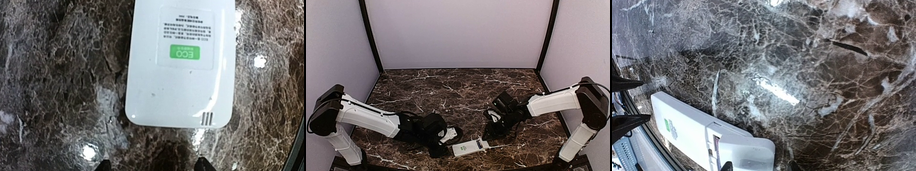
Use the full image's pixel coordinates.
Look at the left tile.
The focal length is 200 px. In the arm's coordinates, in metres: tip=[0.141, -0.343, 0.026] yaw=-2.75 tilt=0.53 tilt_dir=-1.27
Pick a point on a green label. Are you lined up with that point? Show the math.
Green label: at (184, 53)
Going straight down, the gripper lands at: (152, 157)
Gap right in the picture: about 0.015 m
Gap up in the picture: about 0.058 m
Picture right, in the arm's axes = (cos(yaw), sin(yaw)) = (cos(-2.75), sin(-2.75)) = (-0.924, -0.382)
Picture up, in the arm's axes = (-sin(yaw), cos(yaw)) = (0.382, -0.924)
Move = gap right * picture right + gap up * picture up = 0.015 * (-0.924, -0.382) + 0.058 * (0.382, -0.924) = (0.008, -0.059) m
New position = tip + move = (0.141, -0.343) + (0.008, -0.059) = (0.149, -0.402) m
Length of the move = sqrt(0.008^2 + (-0.059)^2) = 0.060 m
Lined up (within 0.02 m)? 0.060 >= 0.02, so no
